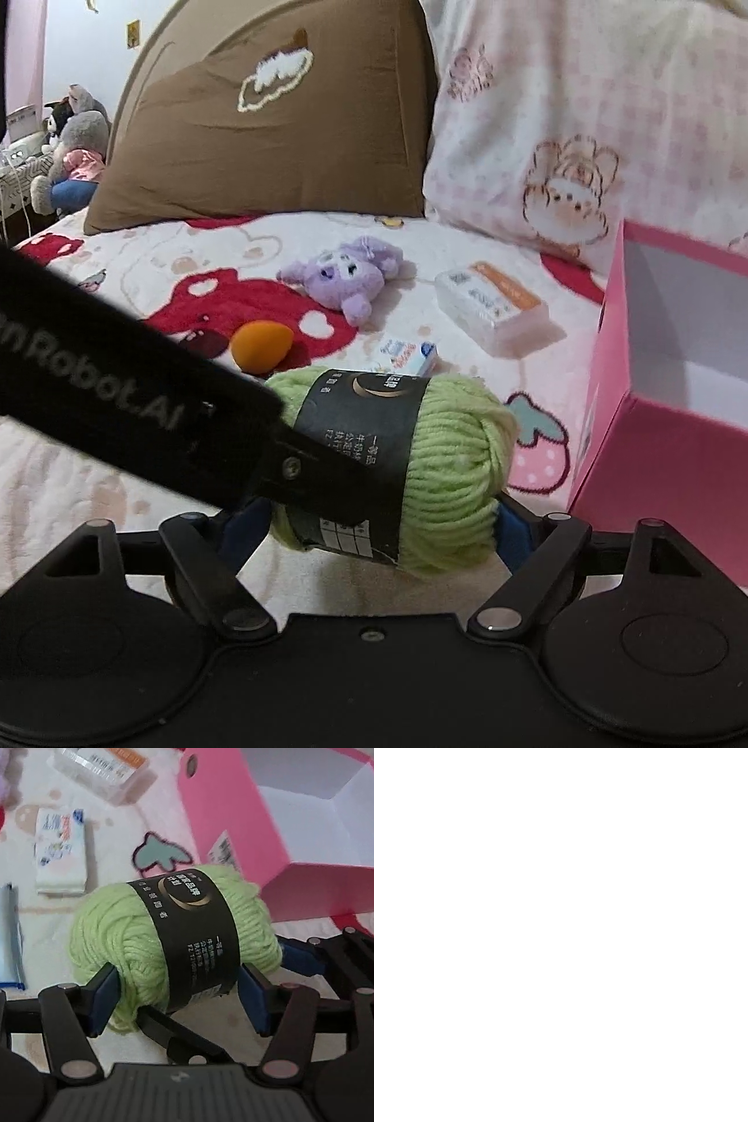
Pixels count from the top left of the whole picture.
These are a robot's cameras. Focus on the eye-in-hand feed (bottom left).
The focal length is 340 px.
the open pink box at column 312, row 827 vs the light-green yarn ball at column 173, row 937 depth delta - 293 mm
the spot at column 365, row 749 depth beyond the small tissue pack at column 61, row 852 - 193 mm
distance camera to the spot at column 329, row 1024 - 94 mm
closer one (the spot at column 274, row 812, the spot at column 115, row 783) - the spot at column 115, row 783
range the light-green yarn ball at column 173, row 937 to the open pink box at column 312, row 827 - 375 mm
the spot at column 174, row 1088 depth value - 59 mm
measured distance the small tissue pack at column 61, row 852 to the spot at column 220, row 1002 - 180 mm
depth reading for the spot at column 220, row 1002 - 283 mm
